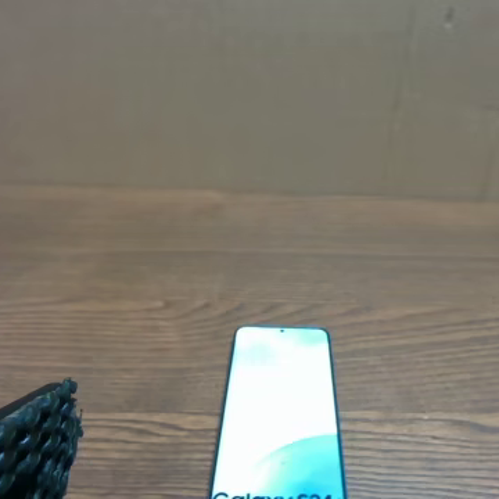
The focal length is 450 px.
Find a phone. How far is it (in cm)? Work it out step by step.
Location: (279, 449)
Edge pixels: (222, 413), (337, 413)
Size in the image = 337 − 222 = 115 px
Real size ≈ 7.4 cm
Distance = focal length × real size / size in the image = 450 × 7.4 / 115 = 29.0 cm
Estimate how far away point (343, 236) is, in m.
0.511
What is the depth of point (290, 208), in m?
0.566
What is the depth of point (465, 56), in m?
0.539
